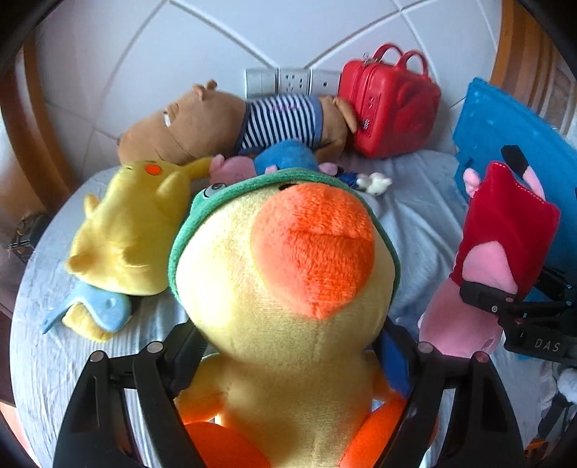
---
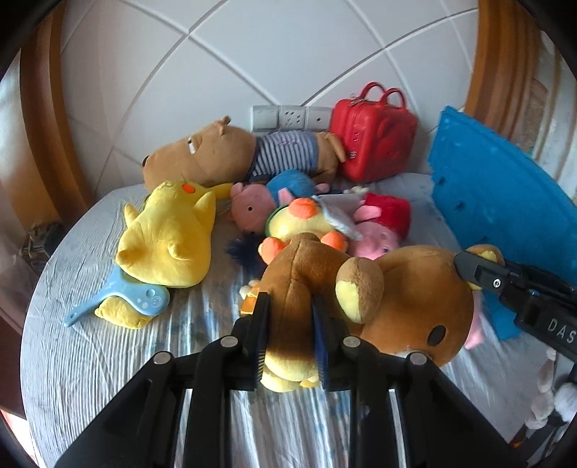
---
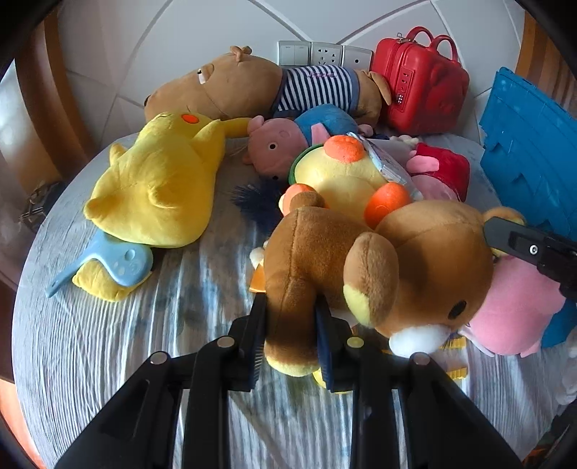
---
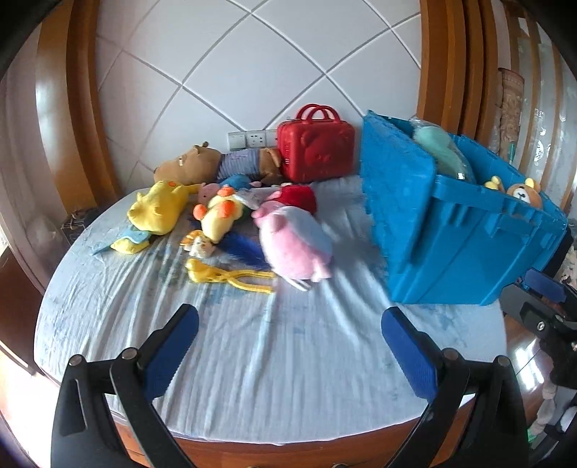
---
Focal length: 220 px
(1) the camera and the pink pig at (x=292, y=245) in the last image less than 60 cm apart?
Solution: yes
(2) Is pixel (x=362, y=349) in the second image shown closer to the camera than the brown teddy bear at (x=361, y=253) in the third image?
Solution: yes
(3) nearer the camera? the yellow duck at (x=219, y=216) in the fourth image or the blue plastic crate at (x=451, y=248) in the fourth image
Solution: the blue plastic crate
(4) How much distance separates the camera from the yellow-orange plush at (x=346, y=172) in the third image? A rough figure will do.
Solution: 21 cm
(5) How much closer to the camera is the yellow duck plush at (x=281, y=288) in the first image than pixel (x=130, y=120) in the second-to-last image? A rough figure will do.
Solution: 40 cm
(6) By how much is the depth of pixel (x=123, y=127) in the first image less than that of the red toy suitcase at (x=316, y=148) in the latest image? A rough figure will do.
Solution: 28 cm
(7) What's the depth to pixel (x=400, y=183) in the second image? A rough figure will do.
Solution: 64 cm
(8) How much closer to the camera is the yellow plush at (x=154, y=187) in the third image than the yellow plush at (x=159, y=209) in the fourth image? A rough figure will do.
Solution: 36 cm
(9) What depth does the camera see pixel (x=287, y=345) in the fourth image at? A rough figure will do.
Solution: 36 cm
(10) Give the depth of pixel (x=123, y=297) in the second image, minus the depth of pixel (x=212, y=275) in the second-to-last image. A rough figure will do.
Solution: 4 cm
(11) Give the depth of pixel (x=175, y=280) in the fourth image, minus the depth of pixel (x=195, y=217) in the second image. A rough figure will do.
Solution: 15 cm
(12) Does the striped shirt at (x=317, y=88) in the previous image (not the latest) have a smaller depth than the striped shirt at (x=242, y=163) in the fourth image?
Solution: yes
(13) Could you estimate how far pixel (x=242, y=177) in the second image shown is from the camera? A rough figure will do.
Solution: 48 cm
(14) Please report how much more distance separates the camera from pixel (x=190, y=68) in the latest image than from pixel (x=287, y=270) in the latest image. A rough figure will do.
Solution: 20 cm
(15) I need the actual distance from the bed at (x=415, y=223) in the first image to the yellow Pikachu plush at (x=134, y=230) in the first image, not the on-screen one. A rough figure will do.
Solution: 43 cm
